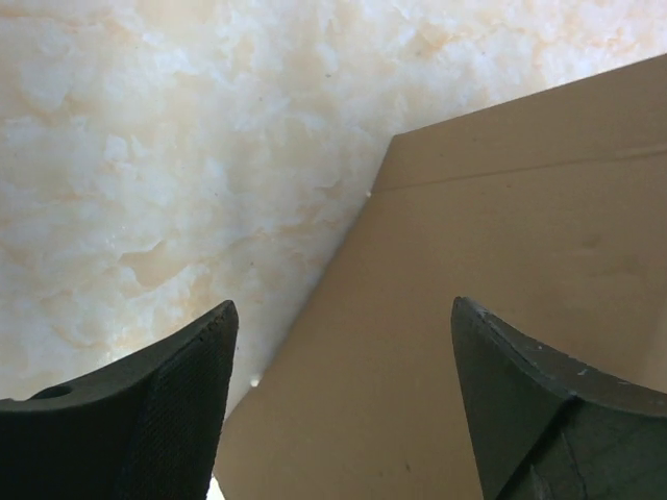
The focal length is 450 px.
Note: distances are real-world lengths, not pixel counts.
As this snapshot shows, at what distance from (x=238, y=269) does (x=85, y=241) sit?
10.1 cm

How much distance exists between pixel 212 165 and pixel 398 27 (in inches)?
8.40

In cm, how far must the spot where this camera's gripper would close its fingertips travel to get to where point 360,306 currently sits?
14.9

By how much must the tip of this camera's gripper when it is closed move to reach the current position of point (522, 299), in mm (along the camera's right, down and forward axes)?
(80, 3, 49)

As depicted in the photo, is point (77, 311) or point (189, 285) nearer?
point (77, 311)

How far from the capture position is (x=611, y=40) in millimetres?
560

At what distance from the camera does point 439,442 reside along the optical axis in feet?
0.612

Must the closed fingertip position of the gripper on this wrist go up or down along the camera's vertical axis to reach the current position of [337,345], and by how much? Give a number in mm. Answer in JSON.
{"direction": "down", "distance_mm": 42}

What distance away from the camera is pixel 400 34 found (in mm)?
401

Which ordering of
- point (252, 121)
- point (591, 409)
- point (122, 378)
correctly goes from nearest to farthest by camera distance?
point (591, 409)
point (122, 378)
point (252, 121)

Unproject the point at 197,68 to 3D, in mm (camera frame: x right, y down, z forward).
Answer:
(-96, -128, 318)

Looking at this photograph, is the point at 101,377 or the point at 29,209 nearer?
the point at 101,377

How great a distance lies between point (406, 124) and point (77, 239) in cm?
27.9

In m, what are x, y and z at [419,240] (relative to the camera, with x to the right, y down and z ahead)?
(0.055, -0.006, 0.288)

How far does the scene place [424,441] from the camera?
0.631 ft

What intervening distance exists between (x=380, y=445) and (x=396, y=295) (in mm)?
91

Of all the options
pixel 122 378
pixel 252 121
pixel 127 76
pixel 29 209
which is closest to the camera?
pixel 122 378

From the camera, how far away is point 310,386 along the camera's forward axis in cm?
28.4

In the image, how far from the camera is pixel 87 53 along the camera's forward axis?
0.285 meters

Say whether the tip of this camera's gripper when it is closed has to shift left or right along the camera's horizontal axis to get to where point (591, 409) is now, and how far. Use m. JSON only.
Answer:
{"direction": "right", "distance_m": 0.033}

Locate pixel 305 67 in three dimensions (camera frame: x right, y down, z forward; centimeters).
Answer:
(-2.2, -14.5, 35.7)

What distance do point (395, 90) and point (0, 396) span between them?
0.366 meters

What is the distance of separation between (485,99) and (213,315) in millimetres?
415

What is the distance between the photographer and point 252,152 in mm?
339

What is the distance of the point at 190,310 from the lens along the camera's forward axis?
0.322 meters

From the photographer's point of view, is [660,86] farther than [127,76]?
No

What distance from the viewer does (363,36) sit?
0.382 meters
